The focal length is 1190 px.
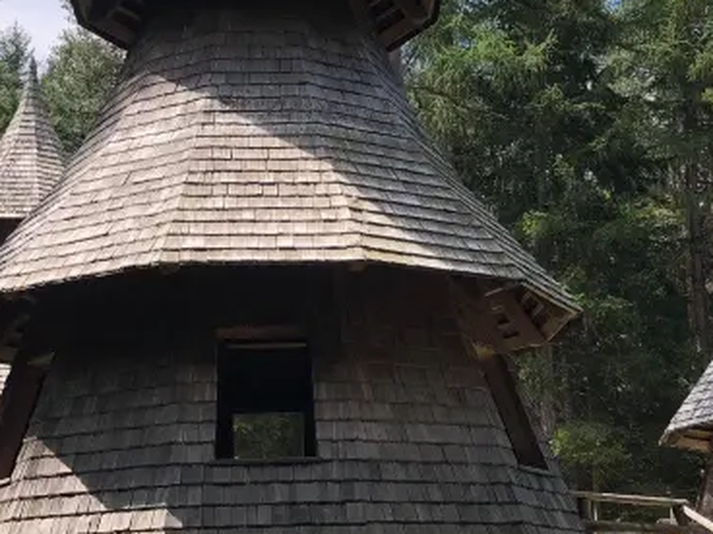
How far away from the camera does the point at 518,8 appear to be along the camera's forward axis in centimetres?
2767

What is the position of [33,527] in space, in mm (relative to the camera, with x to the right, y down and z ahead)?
(-2858, 2309, 10469)

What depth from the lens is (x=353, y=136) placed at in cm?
1193

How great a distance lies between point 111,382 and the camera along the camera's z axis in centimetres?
1105

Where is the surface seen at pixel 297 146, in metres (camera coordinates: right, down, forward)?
(-0.57, -1.18, 11.57)

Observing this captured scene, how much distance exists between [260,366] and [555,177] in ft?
50.3

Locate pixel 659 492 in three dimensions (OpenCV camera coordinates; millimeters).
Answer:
(7941, 5912, 30959)

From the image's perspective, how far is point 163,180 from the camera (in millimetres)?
11395

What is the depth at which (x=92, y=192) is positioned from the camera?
467 inches

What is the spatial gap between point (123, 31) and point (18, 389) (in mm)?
4445

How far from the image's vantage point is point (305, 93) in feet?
39.8

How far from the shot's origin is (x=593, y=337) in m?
30.0

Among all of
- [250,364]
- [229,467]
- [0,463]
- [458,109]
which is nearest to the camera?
[229,467]

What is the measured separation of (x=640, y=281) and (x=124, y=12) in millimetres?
19711

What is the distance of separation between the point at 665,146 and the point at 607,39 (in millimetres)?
4027

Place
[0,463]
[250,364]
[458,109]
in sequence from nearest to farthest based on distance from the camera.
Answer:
[0,463]
[250,364]
[458,109]

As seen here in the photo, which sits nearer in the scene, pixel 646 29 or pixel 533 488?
pixel 533 488

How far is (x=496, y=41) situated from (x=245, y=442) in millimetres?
12147

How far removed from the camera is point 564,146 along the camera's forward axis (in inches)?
1168

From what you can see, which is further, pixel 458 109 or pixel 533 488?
pixel 458 109

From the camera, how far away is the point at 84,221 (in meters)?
11.5

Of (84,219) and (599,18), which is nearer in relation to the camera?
(84,219)

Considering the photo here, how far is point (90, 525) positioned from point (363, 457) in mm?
2426
